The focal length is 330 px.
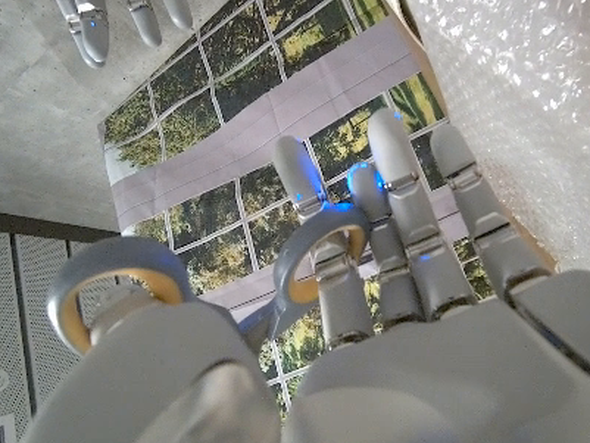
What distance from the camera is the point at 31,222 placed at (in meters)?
1.56

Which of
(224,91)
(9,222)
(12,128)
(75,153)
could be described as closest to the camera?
(224,91)

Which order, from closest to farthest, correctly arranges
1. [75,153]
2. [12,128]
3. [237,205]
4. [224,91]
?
1. [237,205]
2. [224,91]
3. [12,128]
4. [75,153]

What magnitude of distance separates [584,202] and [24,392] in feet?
5.39

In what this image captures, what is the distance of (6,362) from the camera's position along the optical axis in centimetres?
125.3

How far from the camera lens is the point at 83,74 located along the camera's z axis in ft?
3.54

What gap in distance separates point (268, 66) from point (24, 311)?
127.1 centimetres

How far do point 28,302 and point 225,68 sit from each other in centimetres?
117.2

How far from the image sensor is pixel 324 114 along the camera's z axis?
762 millimetres

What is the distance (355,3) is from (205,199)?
1.826 ft

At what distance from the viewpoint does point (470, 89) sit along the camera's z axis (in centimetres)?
22.7

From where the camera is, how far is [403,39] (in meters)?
0.70

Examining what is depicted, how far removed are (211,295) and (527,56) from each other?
0.71 m

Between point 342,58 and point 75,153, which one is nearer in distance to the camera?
point 342,58

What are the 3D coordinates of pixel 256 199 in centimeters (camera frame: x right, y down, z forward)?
(-8.4, -4.6, 78.9)

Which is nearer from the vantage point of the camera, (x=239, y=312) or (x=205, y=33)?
(x=239, y=312)

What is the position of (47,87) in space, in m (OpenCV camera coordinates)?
(-0.708, -0.354, 1.082)

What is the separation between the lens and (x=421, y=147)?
0.65m

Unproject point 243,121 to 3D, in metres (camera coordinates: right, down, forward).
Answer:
(-0.123, -0.230, 0.868)

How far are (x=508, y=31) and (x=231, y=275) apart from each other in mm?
671

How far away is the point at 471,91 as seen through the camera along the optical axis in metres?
0.23

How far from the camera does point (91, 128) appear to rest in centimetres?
125.7

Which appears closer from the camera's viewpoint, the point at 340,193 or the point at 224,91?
the point at 340,193
